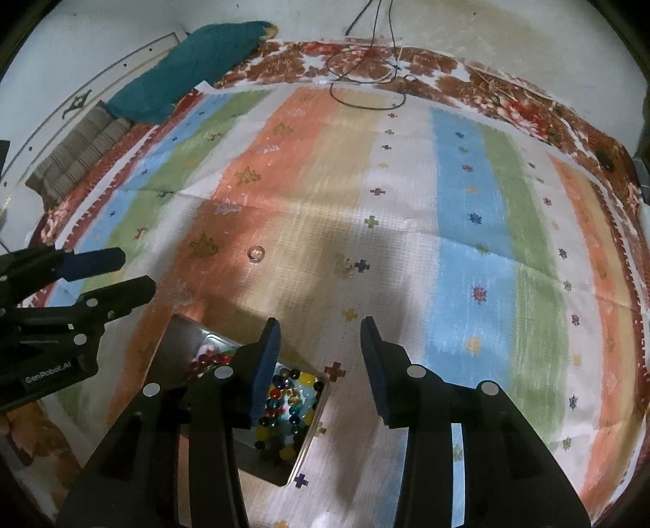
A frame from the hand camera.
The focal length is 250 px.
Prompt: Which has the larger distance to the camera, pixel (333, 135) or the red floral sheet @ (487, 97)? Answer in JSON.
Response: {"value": "red floral sheet @ (487, 97)"}

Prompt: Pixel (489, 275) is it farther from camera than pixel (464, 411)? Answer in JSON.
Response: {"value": true}

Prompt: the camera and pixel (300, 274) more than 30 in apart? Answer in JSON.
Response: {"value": false}

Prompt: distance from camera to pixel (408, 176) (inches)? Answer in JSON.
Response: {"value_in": 13.2}

